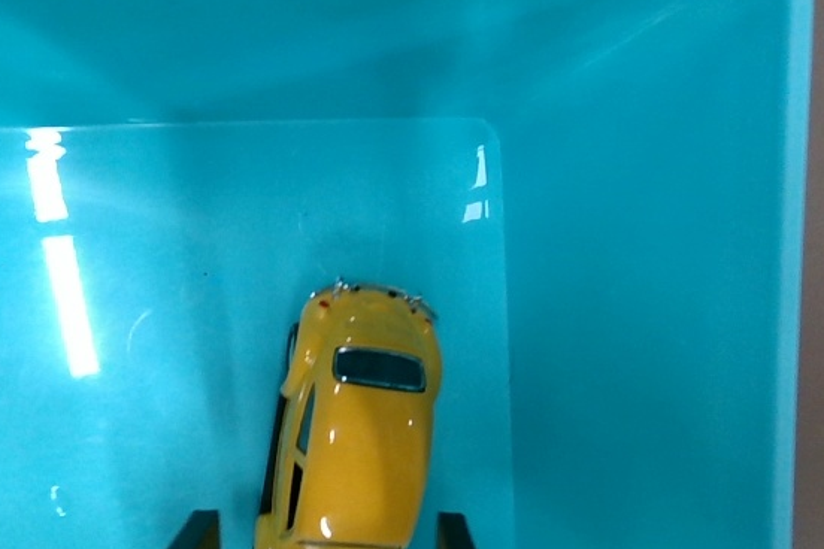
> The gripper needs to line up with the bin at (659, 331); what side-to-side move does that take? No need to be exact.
0.08 metres right
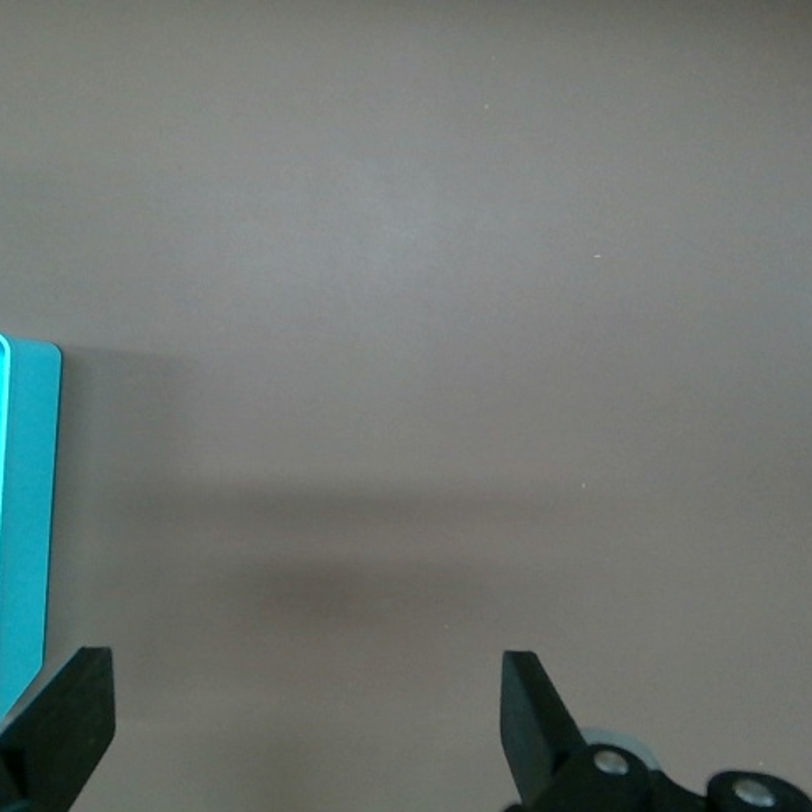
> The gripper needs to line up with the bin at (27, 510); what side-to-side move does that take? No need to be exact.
0.24 metres left
